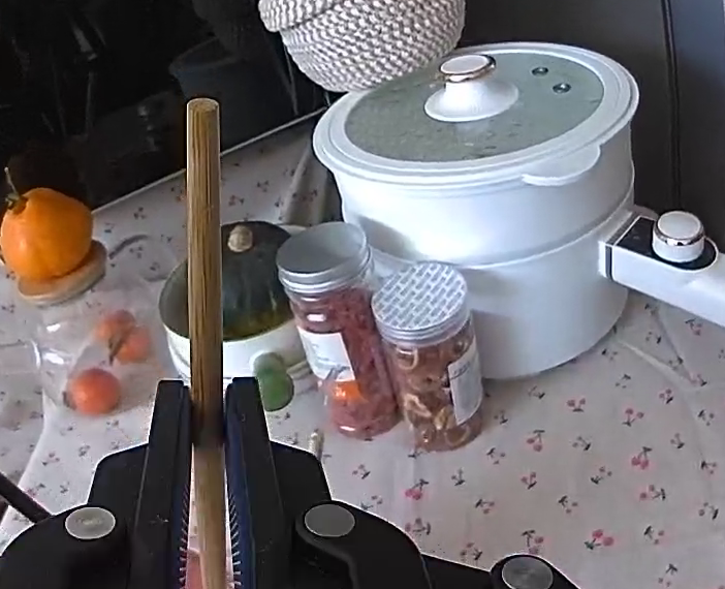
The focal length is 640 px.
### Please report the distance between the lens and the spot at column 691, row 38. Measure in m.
0.488m

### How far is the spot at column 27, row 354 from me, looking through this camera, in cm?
64.0cm

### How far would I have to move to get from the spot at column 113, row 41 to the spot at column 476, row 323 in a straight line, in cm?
40.1cm

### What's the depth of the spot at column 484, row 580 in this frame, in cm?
8.0cm

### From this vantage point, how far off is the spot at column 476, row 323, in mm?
409mm

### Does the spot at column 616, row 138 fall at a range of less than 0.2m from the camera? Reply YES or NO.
NO

